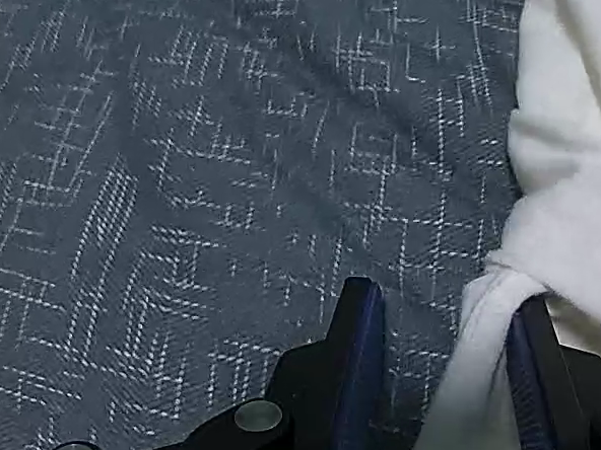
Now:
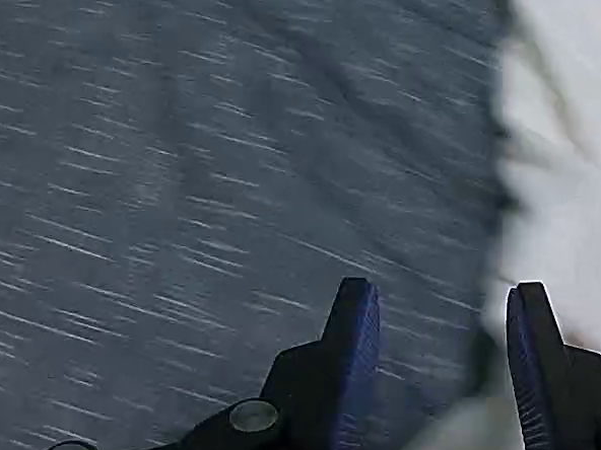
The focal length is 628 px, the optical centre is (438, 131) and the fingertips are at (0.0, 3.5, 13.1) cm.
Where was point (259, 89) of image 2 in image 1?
[230, 91]
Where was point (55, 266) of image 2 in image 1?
[6, 317]
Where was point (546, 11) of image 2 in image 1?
out of view
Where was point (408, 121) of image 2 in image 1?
[406, 107]
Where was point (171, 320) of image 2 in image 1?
[127, 378]
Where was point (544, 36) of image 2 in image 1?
out of view
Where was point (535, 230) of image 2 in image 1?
[559, 205]
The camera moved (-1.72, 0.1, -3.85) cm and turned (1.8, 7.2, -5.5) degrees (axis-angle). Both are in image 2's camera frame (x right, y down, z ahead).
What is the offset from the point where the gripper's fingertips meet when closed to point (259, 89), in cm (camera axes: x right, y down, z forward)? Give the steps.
In image 1: (230, 91)
Lens distortion: small
Without the rotation = (230, 91) rotated by (-1.8, -7.2, 5.5) degrees = (143, 85)
Disparity in x = 143 - 259 = -116 px
Pixels from centre = 143 - 438 = -295 px
Depth = (focal length * move right - pixels from centre * move ahead) / disparity = (628 * (-1.72) - (-295) * (-3.85)) / (-116) = (-1080.16 - 1135.75) / (-116) = -2215.91 / (-116) = 19.1 cm
Right of the camera ≈ -5.6 cm
Down from the camera ≈ -1.3 cm
Offset = (right, down, depth) - fingertips = (-5.6, -1.3, 19.1) - (0.0, 3.5, 13.1) = (-5.6, -4.8, 6.0) cm
Between the fingers? no
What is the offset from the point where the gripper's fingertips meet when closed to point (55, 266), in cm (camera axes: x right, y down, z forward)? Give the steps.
In image 1: (6, 317)
Lens distortion: too large to triangulate
Estimated depth ≈ 13.8 cm
Right of the camera ≈ -9.9 cm
Down from the camera ≈ 3.5 cm
Offset = (right, down, depth) - fingertips = (-9.9, 3.5, 13.8) - (0.0, 3.5, 13.1) = (-9.9, 0.0, 0.7) cm
Between the fingers? no
